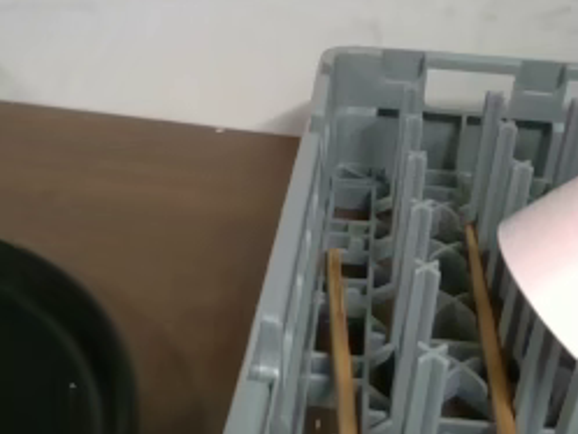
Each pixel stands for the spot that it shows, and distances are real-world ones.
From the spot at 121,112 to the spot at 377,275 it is 342 mm.
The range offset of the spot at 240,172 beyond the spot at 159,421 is 239 mm.
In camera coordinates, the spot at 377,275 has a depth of 436 mm.
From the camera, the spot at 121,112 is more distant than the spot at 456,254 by 237 mm.
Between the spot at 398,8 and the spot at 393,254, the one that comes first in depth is the spot at 393,254.
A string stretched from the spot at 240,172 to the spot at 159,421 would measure 273 mm.
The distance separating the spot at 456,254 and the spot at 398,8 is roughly 232 mm.
